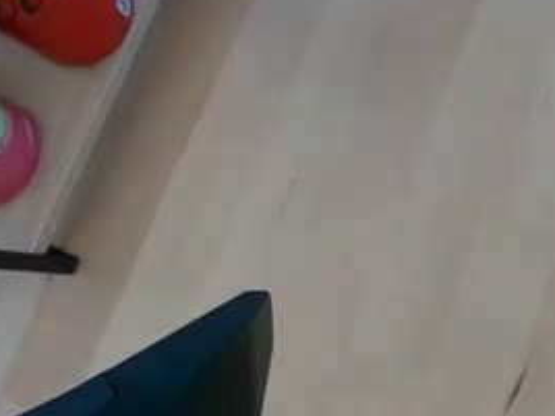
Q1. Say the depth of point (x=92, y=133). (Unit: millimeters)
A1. 408 mm.

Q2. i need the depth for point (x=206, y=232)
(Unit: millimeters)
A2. 421 mm.

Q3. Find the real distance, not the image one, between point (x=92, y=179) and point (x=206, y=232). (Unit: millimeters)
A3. 85 mm.

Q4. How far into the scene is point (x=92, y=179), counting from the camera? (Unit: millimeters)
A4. 450 mm.

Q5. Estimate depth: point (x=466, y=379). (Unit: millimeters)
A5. 362 mm.

